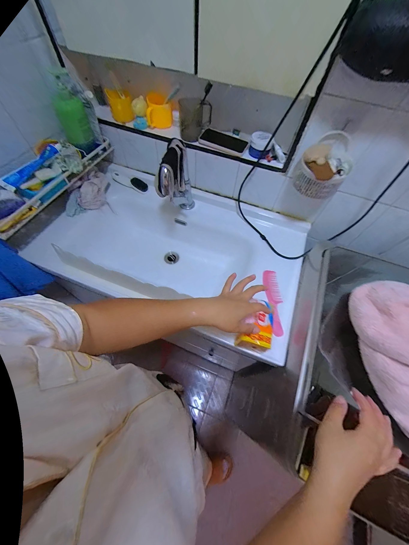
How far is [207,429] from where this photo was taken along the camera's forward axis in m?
1.04

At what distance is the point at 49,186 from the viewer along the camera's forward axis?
1.935 ft

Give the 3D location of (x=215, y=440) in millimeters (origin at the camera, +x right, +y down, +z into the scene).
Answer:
(55, 844, 1012)

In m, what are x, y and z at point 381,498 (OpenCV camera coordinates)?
(0.295, 0.375, 0.335)

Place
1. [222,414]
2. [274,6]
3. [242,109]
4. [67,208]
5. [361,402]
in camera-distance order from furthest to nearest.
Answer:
[222,414] → [67,208] → [242,109] → [274,6] → [361,402]

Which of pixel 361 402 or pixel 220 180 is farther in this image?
pixel 220 180

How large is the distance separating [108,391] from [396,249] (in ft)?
2.85

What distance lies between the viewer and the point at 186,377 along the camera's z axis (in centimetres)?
119.1

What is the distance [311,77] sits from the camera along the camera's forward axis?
0.42m

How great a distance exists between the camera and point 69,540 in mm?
130

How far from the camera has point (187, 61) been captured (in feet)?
2.72

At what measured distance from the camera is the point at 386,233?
24.60 inches

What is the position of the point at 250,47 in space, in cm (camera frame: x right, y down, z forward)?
(10.8, -52.6, 47.1)

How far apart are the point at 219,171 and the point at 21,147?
64.5cm

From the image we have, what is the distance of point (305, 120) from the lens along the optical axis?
1.613ft

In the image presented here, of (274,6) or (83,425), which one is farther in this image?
(274,6)

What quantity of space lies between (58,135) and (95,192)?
0.630 feet

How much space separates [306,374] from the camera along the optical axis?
0.41 metres

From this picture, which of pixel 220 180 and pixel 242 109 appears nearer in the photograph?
pixel 242 109

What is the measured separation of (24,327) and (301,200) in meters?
0.73

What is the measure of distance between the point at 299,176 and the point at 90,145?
70.5 centimetres

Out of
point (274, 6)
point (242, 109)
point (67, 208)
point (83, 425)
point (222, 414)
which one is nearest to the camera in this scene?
point (83, 425)

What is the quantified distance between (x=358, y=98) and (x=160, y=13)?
57.3cm
